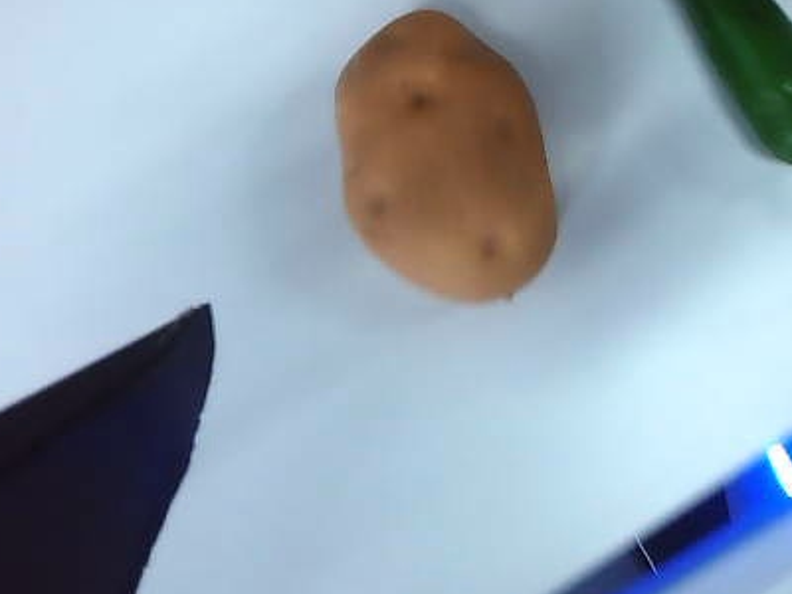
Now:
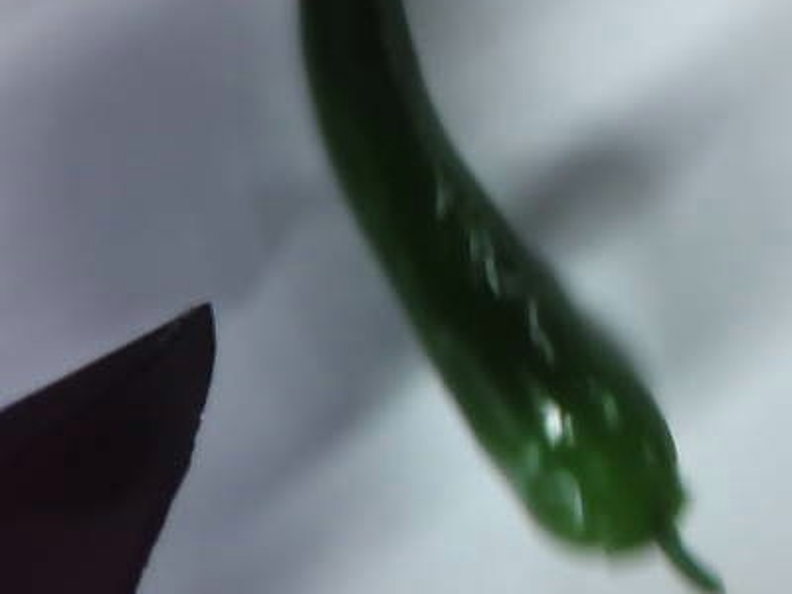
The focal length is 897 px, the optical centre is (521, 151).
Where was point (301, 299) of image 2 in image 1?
[629, 51]
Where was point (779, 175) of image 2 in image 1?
out of view
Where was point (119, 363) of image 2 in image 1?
on the gripper
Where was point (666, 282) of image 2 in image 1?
out of view
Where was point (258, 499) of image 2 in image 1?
[596, 169]
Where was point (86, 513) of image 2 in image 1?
on the gripper
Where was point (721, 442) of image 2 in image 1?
out of view
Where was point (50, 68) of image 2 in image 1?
out of view
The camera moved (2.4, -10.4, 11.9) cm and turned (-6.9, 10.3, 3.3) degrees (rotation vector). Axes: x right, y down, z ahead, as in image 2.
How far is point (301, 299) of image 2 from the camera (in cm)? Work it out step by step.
In image 1: (629, 51)
Lens distortion: small
With the camera's turn undone = (629, 51) rotated by (6.9, -10.3, -3.3) degrees = (458, -61)
Parallax in y = -61 - 299 = -360 px
Pixels from centre = -61 - 151 = -212 px
Depth = (focal length * move down - pixels from centre * move ahead) / parallax = (897 * (-10.4) - (-212) * 11.9) / (-360) = (-9328.8 - (-2522.8)) / (-360) = -6806 / (-360) = 18.9 cm
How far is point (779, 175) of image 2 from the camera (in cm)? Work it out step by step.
In image 1: out of view, so can't triangulate
Depth by eye: about 19.6 cm
